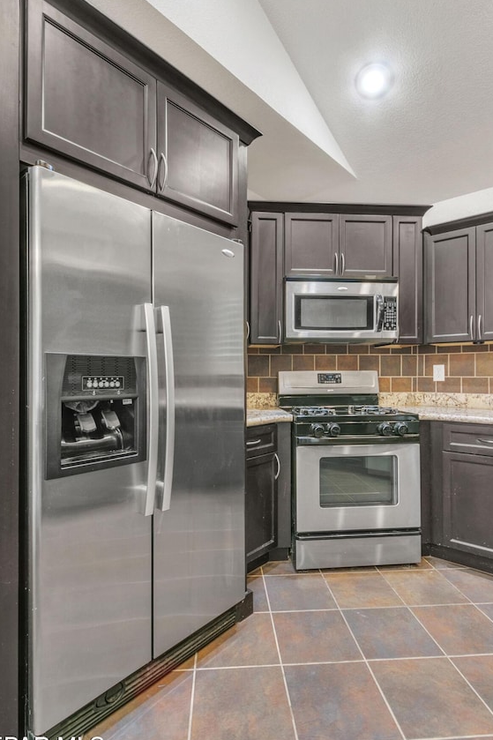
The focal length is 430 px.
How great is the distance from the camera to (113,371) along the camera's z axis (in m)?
1.45

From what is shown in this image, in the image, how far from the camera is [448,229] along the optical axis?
3.04 m

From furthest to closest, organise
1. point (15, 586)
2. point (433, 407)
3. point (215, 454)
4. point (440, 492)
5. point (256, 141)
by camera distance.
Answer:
point (433, 407)
point (440, 492)
point (256, 141)
point (215, 454)
point (15, 586)

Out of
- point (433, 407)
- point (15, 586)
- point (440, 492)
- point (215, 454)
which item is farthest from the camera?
point (433, 407)

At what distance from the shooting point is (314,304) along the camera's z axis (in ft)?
9.71

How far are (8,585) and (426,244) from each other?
313 cm

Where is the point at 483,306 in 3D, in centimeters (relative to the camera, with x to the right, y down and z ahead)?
(159, -43, 289)

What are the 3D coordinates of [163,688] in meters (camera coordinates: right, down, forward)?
(-0.30, 1.17, 1.62)

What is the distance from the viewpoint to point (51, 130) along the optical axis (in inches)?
51.5

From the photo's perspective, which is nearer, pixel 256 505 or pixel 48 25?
pixel 48 25

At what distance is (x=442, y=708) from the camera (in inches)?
59.8

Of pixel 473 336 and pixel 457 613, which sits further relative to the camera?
pixel 473 336

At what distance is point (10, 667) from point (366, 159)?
285cm

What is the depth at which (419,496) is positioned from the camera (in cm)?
269

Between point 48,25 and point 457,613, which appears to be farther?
point 457,613

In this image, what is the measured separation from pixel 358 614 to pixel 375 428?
100 centimetres

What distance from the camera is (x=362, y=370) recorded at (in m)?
3.39

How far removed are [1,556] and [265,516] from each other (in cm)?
161

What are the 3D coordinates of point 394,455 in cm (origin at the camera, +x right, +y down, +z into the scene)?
(91, 52, 267)

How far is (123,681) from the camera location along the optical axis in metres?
1.52

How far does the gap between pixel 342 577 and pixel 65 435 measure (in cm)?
191

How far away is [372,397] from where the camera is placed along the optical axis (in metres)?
3.35

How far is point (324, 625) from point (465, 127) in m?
2.66
